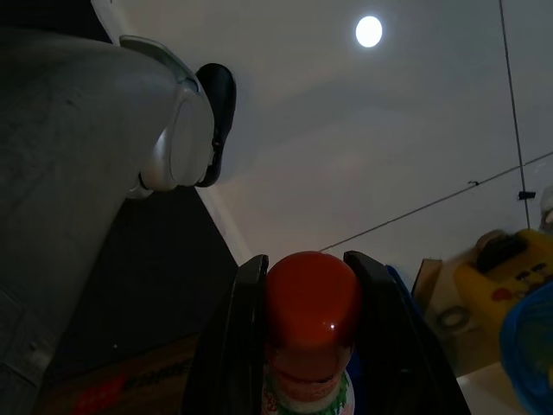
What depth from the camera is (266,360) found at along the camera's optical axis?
9.6cm

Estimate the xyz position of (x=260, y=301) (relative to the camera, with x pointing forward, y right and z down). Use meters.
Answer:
(0.080, -0.004, 0.022)

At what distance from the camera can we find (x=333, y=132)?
622mm

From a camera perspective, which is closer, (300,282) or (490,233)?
(300,282)

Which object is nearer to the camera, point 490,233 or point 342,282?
point 342,282

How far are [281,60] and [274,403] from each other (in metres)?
0.555

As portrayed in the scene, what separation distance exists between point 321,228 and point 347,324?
60.9 centimetres

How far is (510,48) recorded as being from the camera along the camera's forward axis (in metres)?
0.598

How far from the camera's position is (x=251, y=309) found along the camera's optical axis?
0.074m

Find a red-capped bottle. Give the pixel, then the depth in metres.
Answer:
(311, 333), 0.076 metres

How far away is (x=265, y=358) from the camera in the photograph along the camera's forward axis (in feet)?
0.307

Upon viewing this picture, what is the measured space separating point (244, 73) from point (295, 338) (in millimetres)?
560

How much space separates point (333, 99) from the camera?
23.70 inches

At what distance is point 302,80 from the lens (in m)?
0.588

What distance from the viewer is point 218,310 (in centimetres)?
7.5

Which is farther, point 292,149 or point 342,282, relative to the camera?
point 292,149

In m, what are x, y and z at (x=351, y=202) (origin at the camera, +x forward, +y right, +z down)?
(0.668, 0.142, -0.001)

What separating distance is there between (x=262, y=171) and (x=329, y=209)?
5.85 inches
